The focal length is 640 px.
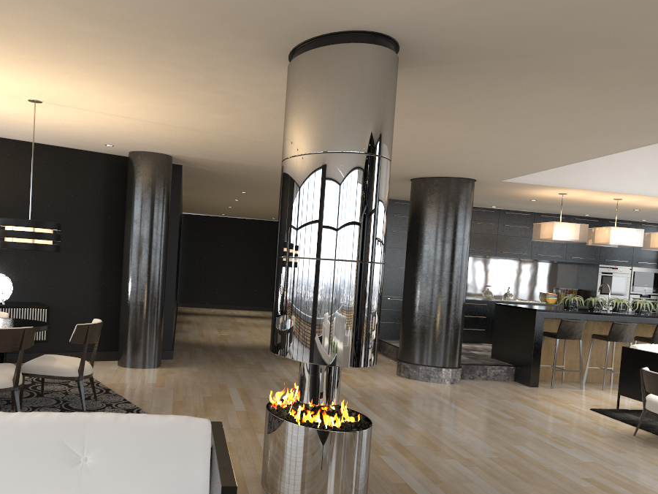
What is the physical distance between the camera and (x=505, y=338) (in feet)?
31.3

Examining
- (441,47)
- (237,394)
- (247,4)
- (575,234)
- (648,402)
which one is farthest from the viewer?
(575,234)

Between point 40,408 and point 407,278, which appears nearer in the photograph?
point 40,408

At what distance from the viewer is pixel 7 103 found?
5914 millimetres

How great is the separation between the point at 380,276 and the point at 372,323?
27 centimetres

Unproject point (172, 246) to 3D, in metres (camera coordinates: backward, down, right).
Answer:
(-8.99, 0.00, -2.19)

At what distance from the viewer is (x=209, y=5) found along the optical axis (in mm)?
3389

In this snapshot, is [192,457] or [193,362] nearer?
[192,457]

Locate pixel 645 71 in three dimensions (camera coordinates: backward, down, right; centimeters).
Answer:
(-400, -104, 189)

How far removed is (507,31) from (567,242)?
22.5 feet

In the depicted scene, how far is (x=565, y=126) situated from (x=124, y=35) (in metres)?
3.56

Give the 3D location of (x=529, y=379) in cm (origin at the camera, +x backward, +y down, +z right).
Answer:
(-877, 181, 274)

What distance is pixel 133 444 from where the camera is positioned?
7.97 feet

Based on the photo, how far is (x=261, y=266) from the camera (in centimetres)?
1931

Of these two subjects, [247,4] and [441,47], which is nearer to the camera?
[247,4]

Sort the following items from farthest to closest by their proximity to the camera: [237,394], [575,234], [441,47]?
1. [575,234]
2. [237,394]
3. [441,47]

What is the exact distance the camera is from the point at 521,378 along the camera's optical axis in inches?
353

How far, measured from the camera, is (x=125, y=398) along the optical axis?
624 cm

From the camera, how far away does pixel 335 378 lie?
12.7ft

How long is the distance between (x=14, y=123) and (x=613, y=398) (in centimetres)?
786

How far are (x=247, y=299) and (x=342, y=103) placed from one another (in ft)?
52.4

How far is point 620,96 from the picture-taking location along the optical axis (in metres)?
4.56

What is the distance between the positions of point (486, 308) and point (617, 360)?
2.74 m
